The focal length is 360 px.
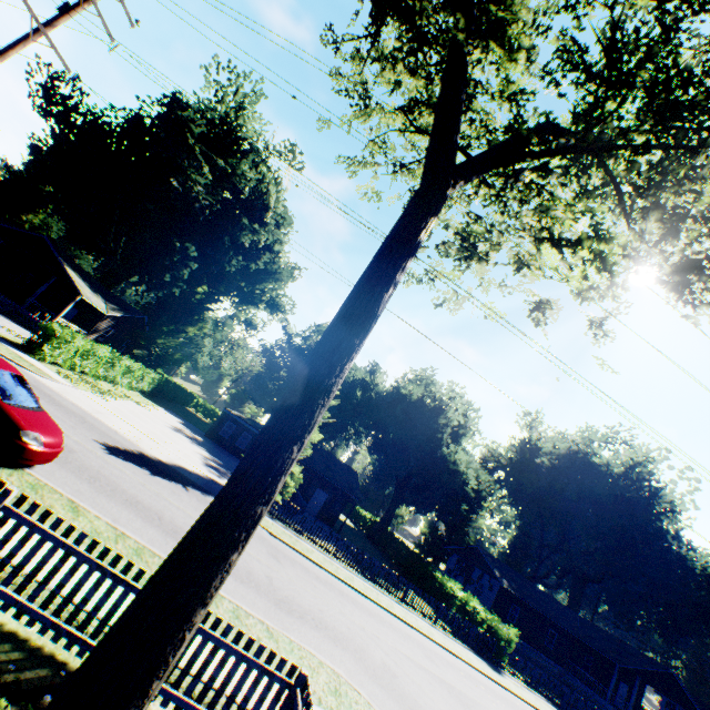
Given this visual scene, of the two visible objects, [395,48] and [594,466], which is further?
[594,466]

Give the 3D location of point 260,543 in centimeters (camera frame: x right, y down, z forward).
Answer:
(-397, 788, 1488)

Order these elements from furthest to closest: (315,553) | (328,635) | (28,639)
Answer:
(315,553) > (328,635) > (28,639)

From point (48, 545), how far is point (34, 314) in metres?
33.6

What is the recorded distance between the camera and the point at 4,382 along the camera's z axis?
841 cm

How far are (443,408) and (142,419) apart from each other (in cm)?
3153

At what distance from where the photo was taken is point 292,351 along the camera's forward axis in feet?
207

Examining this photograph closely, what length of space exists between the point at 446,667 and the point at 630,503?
5320 centimetres

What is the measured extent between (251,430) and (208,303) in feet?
60.0

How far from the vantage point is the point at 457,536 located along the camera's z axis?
61.0m

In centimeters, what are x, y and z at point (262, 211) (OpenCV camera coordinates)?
(-1189, -1844, 4556)

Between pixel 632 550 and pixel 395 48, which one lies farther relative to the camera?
pixel 632 550

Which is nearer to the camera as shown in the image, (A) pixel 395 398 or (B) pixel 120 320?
(B) pixel 120 320

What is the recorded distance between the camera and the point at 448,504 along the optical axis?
3834 cm

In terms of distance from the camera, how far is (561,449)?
2596 inches

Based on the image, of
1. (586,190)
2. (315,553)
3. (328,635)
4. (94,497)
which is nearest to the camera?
(586,190)

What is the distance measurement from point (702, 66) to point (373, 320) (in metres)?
5.45

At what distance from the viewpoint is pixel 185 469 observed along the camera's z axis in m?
18.2

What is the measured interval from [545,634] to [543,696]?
17.4 metres

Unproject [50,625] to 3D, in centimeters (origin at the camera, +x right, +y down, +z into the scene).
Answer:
(-409, 363, 477)

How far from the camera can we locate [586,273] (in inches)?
284

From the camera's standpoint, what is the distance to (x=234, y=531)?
3.48 meters

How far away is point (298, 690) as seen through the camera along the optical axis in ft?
17.1
